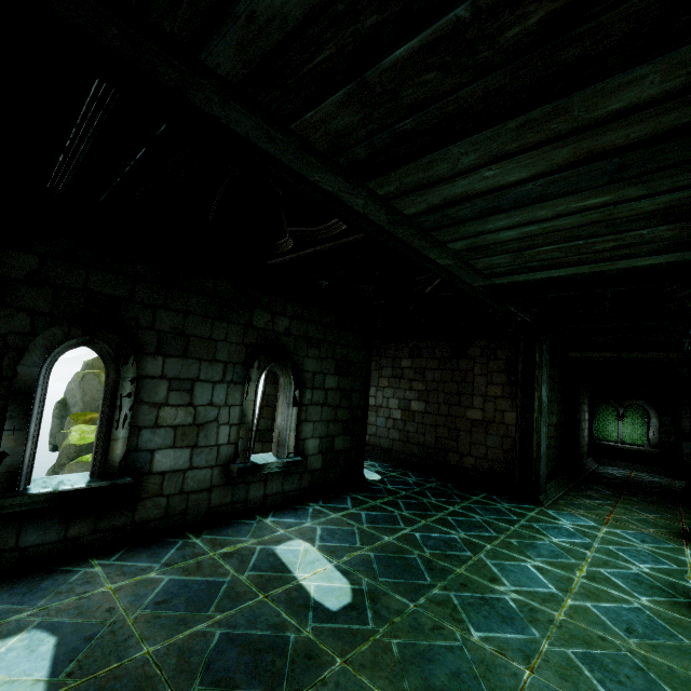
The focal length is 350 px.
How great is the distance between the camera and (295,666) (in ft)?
10.1

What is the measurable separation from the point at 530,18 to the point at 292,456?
275 inches

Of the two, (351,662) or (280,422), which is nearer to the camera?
(351,662)

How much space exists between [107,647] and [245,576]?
157cm

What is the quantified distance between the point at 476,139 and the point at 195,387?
16.9 feet

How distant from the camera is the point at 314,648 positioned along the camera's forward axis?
3.30 meters

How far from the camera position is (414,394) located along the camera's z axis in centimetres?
1157

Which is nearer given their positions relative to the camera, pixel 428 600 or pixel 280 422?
pixel 428 600

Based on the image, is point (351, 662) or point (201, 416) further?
point (201, 416)

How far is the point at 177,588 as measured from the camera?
4.02m

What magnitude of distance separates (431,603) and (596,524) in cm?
550

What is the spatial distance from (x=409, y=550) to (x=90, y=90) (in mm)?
6659

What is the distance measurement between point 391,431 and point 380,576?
739 centimetres

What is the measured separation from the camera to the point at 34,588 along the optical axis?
12.5 feet

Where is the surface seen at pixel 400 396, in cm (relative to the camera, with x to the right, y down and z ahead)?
(188, 177, 1192)

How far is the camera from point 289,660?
3139 millimetres

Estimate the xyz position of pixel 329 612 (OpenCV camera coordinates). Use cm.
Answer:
(-17, 296, 383)

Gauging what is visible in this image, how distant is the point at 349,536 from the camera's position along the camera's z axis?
5805mm

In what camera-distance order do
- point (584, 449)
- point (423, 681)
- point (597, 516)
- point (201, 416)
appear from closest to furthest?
point (423, 681) → point (201, 416) → point (597, 516) → point (584, 449)

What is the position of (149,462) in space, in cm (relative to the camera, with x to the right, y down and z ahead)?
(-293, 175, 516)

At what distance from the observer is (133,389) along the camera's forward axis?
16.5 feet

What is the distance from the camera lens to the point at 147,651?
3.10m

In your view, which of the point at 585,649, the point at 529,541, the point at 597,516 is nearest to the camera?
the point at 585,649
